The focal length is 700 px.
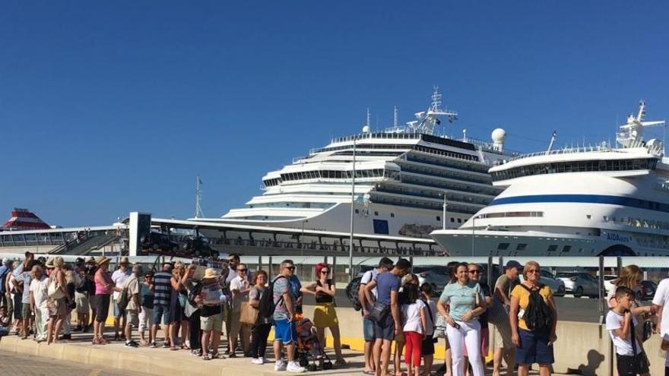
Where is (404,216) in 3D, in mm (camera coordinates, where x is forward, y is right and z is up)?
(77625, 7695, -3112)

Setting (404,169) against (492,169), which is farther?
(404,169)

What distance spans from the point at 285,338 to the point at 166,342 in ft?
12.1

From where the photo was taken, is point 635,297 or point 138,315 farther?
point 138,315

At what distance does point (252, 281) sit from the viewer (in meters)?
10.5

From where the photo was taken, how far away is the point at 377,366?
8.69 metres

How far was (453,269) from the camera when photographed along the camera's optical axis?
27.6 ft

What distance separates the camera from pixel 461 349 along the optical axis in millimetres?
7879

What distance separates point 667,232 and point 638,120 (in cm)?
1305

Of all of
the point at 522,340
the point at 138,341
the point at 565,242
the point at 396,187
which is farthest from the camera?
the point at 396,187

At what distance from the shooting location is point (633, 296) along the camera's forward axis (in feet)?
23.3

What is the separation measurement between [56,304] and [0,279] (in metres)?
3.46

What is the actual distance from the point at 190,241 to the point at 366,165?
31300 millimetres

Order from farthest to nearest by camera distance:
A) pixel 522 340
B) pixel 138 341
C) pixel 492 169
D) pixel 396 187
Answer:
pixel 396 187 > pixel 492 169 > pixel 138 341 > pixel 522 340

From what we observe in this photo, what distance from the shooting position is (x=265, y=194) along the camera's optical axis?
7719 centimetres

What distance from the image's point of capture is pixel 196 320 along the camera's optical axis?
11156 mm

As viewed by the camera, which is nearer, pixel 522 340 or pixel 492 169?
pixel 522 340

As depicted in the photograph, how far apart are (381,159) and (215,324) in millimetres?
68190

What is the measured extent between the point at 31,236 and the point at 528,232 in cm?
5504

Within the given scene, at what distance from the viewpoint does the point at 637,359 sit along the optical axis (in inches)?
277

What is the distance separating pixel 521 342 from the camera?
737 centimetres

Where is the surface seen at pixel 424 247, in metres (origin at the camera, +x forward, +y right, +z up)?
(76.81, 9.86, -6.49)

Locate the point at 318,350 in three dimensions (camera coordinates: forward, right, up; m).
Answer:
(9.87, -0.22, -2.29)
